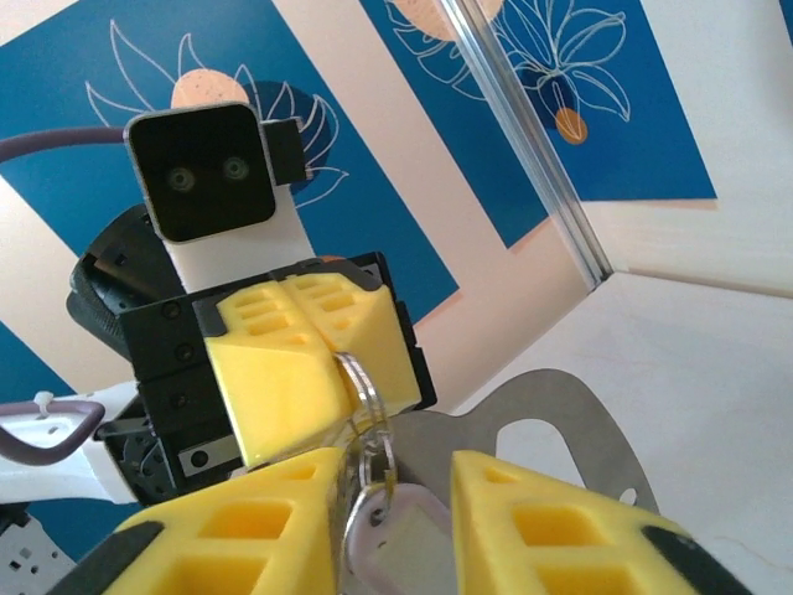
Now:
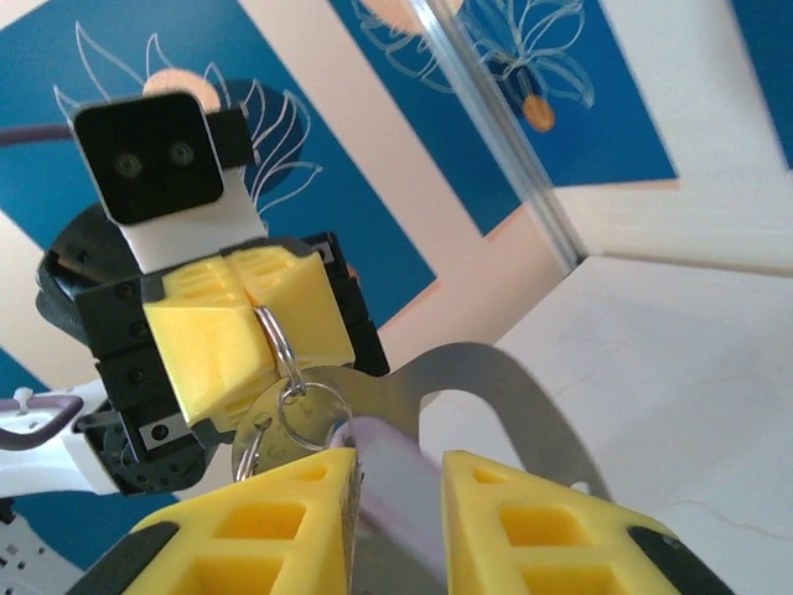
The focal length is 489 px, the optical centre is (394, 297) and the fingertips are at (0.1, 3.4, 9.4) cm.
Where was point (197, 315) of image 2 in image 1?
[269, 357]
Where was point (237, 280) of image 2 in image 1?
[304, 316]
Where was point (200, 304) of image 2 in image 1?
[270, 344]
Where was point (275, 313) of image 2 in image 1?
[361, 364]
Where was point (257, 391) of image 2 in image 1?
[322, 437]
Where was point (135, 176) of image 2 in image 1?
[187, 191]
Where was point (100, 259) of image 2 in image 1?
[137, 263]
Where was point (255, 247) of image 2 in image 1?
[312, 272]
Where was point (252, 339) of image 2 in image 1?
[330, 388]
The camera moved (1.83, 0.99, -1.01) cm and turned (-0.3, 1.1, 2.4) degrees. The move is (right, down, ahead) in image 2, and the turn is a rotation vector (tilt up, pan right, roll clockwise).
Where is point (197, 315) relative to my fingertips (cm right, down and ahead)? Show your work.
In image 1: (269, 357)
Lens distortion: small
Without the rotation = (269, 357) rotated by (0.3, -1.1, -2.4) degrees = (262, 360)
Disparity in x = 262 - 197 = 65 px
Pixels from centre = 262 - 394 = -132 px
Depth = (focal length * move right - pixels from centre * move ahead) / disparity = (489 * 1.83 - (-132) * (-1.01)) / 65 = (894.87 - 133.32) / 65 = 761.55 / 65 = 11.7 cm
Right of the camera = (x - centre x) * depth / focal length = (197 - 394) * 11.7 / 489 = -4.7 cm
Down from the camera = (y - centre y) * depth / focal length = (315 - 297) * 11.7 / 489 = 0.4 cm
Offset = (right, down, depth) - fingertips = (-4.7, 0.4, 11.7) - (0.1, 3.4, 9.4) = (-4.8, -3.0, 2.3) cm
Would the fingertips close on that exact spot? no
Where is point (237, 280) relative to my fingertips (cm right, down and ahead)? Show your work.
In image 1: (304, 316)
Lens distortion: small
Without the rotation = (304, 316) rotated by (0.3, -1.1, -2.4) degrees = (295, 317)
Disparity in x = 295 - 237 = 58 px
Pixels from centre = 295 - 394 = -99 px
Depth = (focal length * move right - pixels from centre * move ahead) / disparity = (489 * 1.83 - (-99) * (-1.01)) / 58 = (894.87 - 99.99) / 58 = 794.88 / 58 = 13.7 cm
Right of the camera = (x - centre x) * depth / focal length = (237 - 394) * 13.7 / 489 = -4.4 cm
Down from the camera = (y - centre y) * depth / focal length = (280 - 297) * 13.7 / 489 = -0.5 cm
Offset = (right, down, depth) - fingertips = (-4.4, -0.5, 13.7) - (0.1, 3.4, 9.4) = (-4.5, -3.9, 4.3) cm
Would the fingertips close on that exact spot? no
